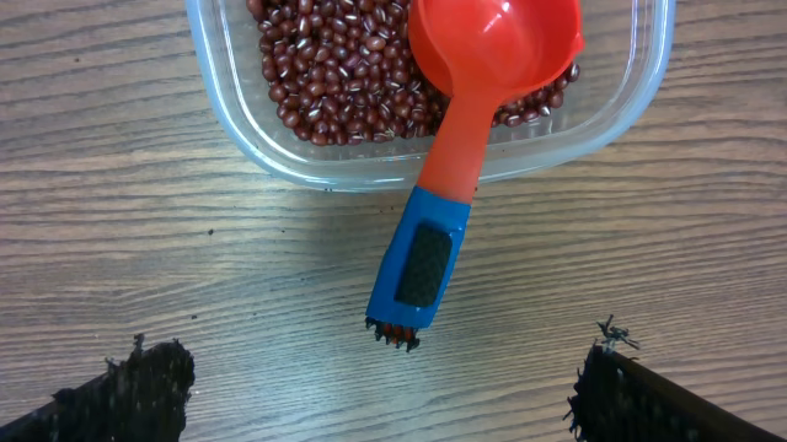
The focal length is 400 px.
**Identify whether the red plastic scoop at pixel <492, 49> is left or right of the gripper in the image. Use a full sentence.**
Measured against the claw, the red plastic scoop at pixel <492, 49> lies right.

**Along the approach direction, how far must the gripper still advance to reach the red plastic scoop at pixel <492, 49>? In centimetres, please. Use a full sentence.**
The approach depth from the fingertips to the red plastic scoop at pixel <492, 49> is about 8.2 cm.

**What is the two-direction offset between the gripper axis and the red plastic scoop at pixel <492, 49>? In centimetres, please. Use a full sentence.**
To line the gripper up with the red plastic scoop at pixel <492, 49> in its own frame, it should move 3.6 cm right and 6.7 cm up.

